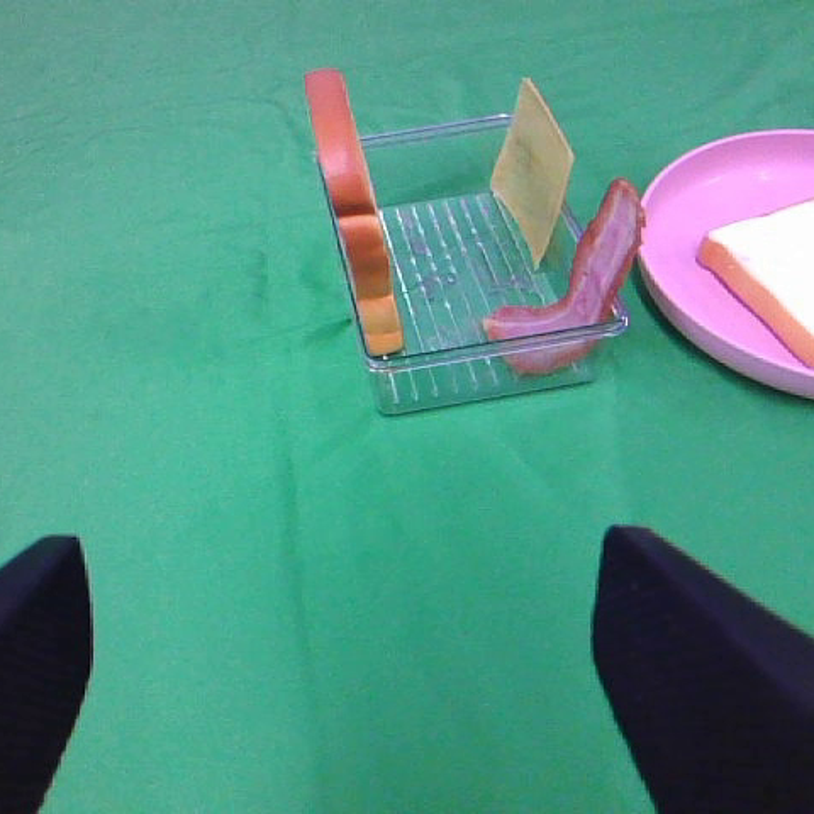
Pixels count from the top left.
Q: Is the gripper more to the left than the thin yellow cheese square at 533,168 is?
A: Yes
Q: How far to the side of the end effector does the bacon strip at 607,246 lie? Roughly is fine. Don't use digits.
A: Right: fourteen centimetres
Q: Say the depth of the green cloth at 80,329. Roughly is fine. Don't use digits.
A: Fifty-one centimetres
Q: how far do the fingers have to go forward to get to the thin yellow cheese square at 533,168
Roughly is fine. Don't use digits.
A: Forty-one centimetres
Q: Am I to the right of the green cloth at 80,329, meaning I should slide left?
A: Yes
